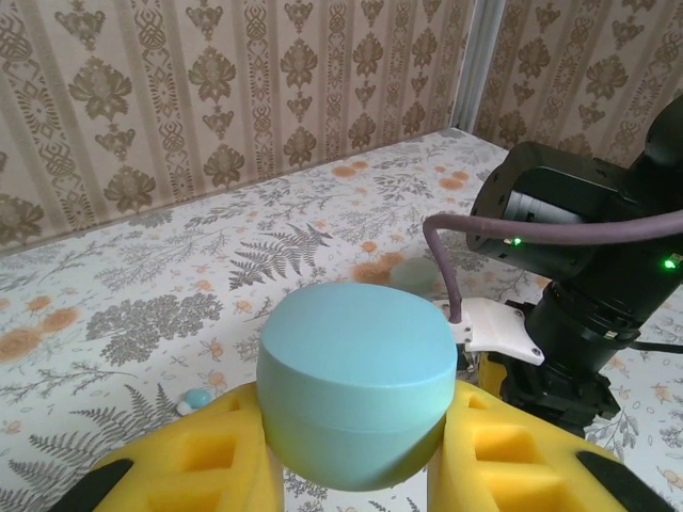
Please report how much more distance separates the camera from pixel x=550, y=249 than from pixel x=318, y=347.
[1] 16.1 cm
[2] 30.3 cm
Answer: 1
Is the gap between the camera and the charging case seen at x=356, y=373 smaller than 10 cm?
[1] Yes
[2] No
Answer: 1
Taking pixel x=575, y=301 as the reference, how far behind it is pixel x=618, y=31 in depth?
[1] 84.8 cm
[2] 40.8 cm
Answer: 2
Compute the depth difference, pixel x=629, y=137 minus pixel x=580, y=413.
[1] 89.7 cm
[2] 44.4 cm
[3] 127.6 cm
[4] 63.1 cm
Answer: 2
